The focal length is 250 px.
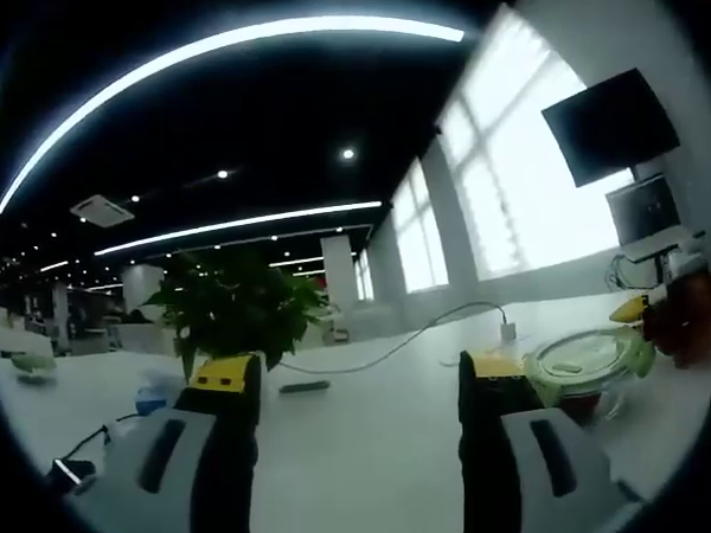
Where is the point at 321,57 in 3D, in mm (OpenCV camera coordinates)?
(-314, -1869, 1656)

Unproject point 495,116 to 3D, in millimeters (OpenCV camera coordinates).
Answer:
(1150, -1213, 1541)

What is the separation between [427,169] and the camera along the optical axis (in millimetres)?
2968

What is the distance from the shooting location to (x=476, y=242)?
7.221 feet

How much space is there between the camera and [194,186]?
297.3 centimetres

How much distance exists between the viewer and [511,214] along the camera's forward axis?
5.487ft

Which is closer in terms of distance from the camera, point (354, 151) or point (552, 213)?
point (552, 213)

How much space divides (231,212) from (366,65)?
3.178 m

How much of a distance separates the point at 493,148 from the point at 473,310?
1.607 metres

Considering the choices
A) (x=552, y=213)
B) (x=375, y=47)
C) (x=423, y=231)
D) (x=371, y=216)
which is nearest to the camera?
(x=552, y=213)

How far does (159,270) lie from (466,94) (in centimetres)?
617.9

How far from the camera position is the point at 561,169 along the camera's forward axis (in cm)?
108.0

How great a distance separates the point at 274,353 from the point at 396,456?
0.279 metres

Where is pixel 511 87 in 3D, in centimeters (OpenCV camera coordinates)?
(117.5, -133.5, 124.2)

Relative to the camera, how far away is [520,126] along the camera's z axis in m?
1.317

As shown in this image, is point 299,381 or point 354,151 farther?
point 354,151

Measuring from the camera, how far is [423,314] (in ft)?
12.085

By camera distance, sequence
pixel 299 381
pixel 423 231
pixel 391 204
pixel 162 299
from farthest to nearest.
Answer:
pixel 391 204 > pixel 423 231 > pixel 299 381 > pixel 162 299

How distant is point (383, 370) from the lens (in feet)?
2.015

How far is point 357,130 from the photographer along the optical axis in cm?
272.1

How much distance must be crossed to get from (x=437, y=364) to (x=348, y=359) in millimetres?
345

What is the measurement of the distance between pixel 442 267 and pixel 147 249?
5658 millimetres

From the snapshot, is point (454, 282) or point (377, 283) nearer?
point (454, 282)
